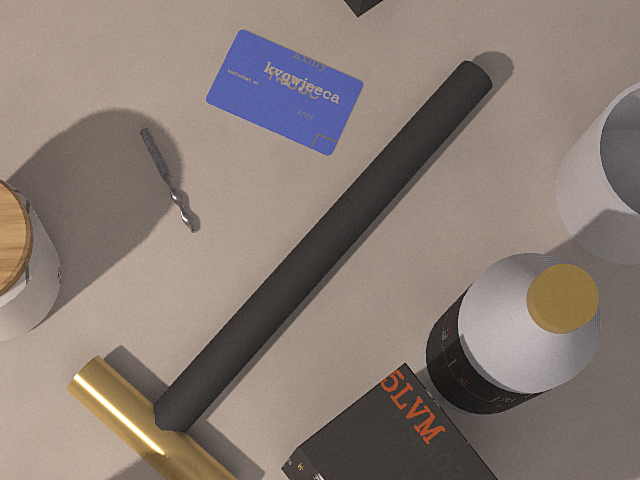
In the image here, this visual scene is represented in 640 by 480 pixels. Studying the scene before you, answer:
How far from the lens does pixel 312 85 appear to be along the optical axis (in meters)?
0.796

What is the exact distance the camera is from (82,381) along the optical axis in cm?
71.8

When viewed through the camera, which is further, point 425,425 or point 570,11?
point 570,11

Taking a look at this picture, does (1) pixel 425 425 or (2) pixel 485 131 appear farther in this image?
(2) pixel 485 131

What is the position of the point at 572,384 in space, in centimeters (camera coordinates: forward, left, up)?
(76.5, -15.2, -8.7)

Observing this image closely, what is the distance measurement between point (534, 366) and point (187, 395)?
0.214m

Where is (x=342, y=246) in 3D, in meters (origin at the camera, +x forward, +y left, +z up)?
(0.752, -0.013, -0.004)

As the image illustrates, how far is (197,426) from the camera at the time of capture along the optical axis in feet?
2.436

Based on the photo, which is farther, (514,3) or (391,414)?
(514,3)

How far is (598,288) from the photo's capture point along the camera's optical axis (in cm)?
78.0

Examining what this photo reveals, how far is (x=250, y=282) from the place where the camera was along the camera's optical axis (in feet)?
2.509

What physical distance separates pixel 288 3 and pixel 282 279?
0.187 metres

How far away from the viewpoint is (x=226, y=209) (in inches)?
30.49

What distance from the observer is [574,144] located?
782 millimetres

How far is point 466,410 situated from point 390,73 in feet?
0.718

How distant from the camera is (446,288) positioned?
0.773 m

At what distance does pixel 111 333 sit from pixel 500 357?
253 millimetres
